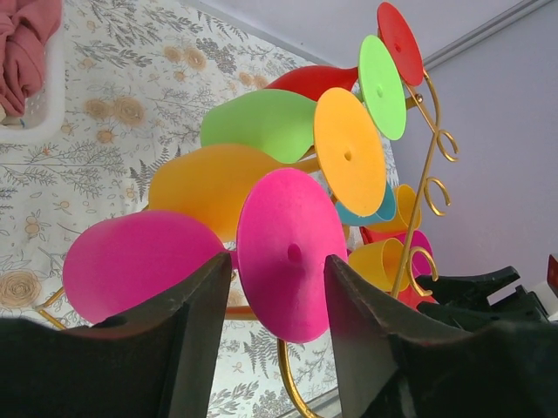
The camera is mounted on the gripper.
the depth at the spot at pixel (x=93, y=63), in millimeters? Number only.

462

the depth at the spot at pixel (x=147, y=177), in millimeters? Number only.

474

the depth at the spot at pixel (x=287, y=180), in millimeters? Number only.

150

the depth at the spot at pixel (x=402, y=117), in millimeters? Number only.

263

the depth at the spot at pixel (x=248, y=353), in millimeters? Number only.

509

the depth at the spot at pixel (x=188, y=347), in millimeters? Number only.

83

